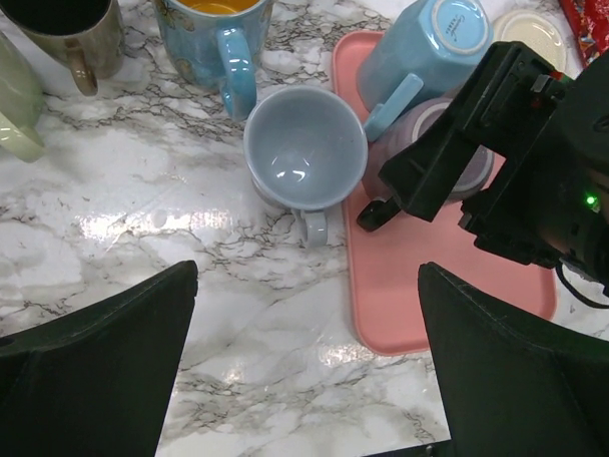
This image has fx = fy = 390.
Query: In this photo, is the gripper on the right or the left side of the blue mug at <439, 38>?
Result: Left
Query: Horizontal direction for moving the pale blue-grey mug at <306, 141> to the blue mug at <439, 38>? (left/right)
Result: Right
Query: For reaching the blue mug at <439, 38>, does the pale blue-grey mug at <306, 141> go up or down in the picture?
Result: Up
Query: Moving the gripper 350 millimetres ahead, are its fingertips carried past the blue mug at <439, 38>?
Result: Yes
